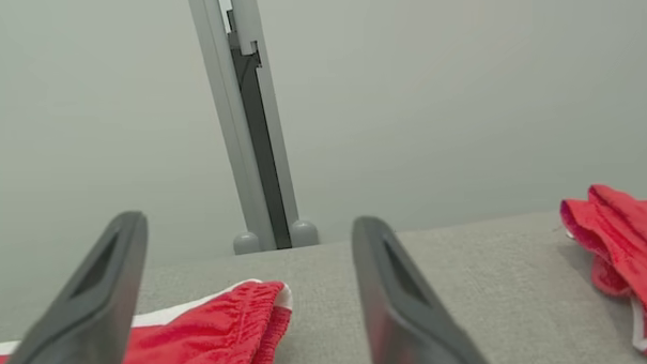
Q1. Pixel column 328, row 172 is how far from the camera in cm?
A1. roughly 73.2 cm

Q2. I want to know how far pixel column 12, row 319 is from the camera. In cm, please.
A2. roughly 39.1 cm

Q3. Is the distance from the camera to pixel column 607, row 308 smaller than the distance from the camera to pixel column 67, row 24? Reply YES or NO.
A3. YES

Q4. Less than 30 cm between the lens and pixel column 506, row 92? Reply YES or NO.
A4. NO

Q5. distance camera pixel column 599, row 32
In cm, please.
A5. roughly 67.7 cm

Q6. If I'm looking through this camera, how far away is pixel column 117, row 259 in cm?
A6. roughly 8.8 cm

